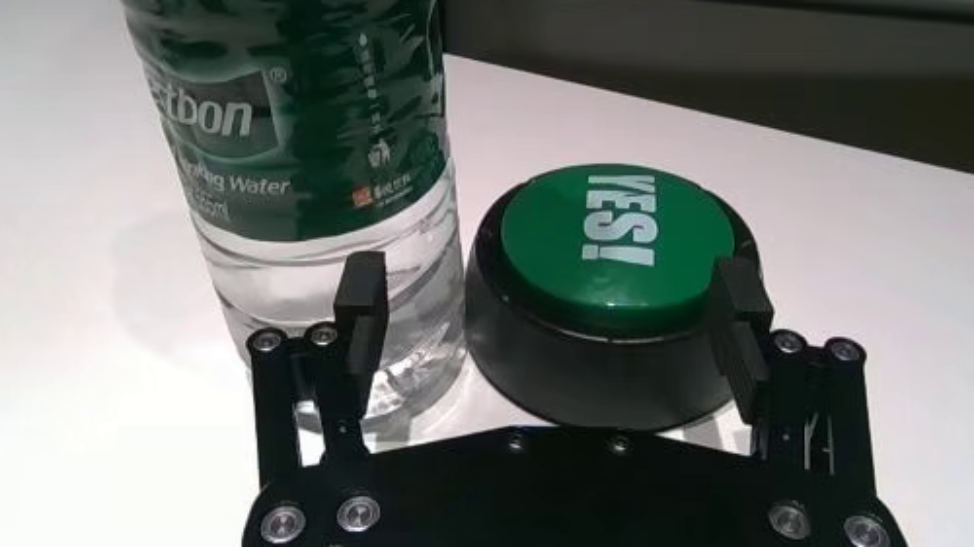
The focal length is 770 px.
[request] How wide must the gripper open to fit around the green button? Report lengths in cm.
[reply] 6.2 cm
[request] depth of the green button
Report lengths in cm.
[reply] 21.2 cm
